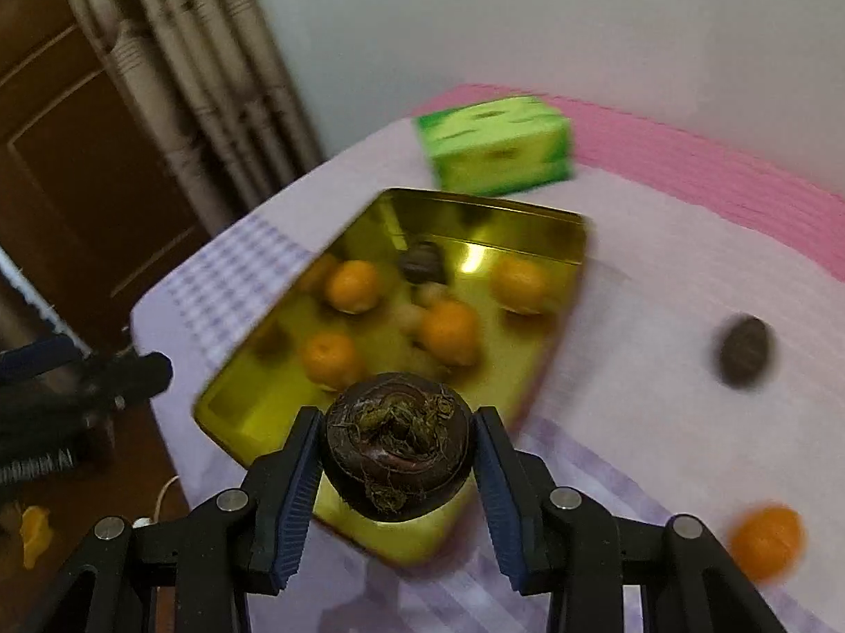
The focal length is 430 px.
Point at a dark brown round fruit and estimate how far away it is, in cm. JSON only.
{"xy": [397, 450], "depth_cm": 9.9}
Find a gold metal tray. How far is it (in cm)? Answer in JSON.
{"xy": [247, 409], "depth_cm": 28.4}
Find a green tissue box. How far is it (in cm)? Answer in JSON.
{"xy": [501, 147], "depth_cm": 34.6}
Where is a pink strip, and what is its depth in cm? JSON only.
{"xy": [747, 190], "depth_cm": 29.3}
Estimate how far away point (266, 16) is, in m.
0.925
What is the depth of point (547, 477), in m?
0.087
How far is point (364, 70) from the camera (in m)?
0.805
